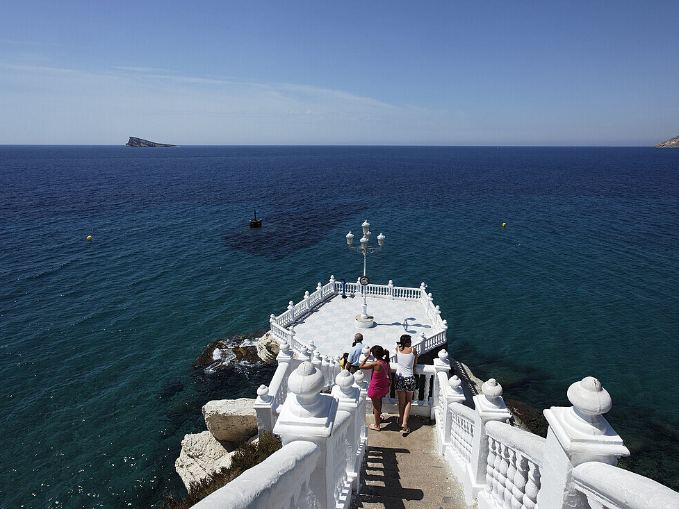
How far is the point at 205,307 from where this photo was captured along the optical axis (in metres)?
24.2

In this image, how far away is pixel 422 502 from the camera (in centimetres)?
577

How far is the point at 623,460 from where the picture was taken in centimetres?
1350

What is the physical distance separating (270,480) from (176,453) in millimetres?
13708

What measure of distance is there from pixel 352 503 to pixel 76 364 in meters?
18.2

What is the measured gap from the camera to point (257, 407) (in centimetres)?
941

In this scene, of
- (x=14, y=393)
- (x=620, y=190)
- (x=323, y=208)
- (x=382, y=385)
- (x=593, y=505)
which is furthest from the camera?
(x=620, y=190)

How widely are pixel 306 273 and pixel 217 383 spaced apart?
12991 mm

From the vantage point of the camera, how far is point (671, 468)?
41.3ft

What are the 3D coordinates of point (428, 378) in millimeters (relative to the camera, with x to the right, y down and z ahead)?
(2232, 3094, 9334)

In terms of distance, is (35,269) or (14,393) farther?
(35,269)

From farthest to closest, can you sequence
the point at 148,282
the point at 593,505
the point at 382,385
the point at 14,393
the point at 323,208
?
the point at 323,208
the point at 148,282
the point at 14,393
the point at 382,385
the point at 593,505

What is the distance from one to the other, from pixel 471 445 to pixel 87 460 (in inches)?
543

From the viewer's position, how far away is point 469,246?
35275mm

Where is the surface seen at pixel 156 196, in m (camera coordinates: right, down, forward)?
(-29.32, -9.24, 61.32)

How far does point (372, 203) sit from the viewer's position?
2234 inches

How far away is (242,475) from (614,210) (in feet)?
198

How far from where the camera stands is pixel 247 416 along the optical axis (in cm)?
1154

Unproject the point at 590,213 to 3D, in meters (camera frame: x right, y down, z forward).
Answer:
(32.84, -5.37, 48.06)

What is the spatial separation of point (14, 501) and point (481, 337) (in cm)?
2025

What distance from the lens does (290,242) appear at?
1473 inches

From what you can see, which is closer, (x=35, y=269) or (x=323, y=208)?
(x=35, y=269)
